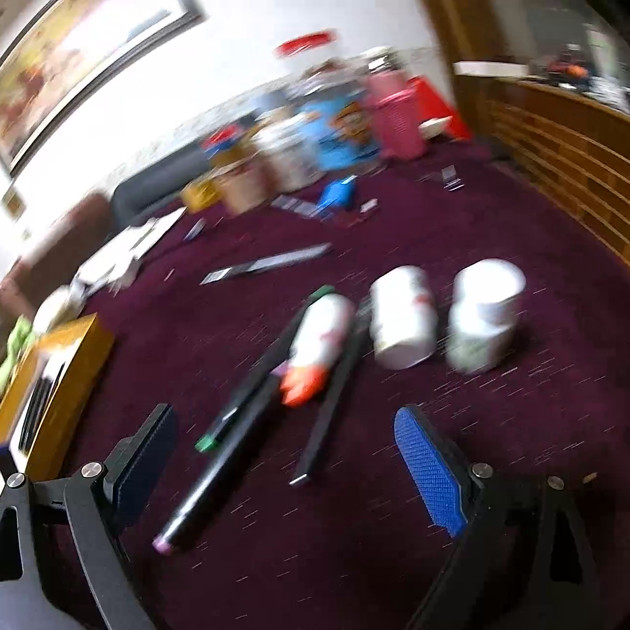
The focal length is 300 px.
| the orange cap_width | 1 in. |
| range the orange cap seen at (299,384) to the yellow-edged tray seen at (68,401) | 10 in. |
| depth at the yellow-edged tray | 10 in. |
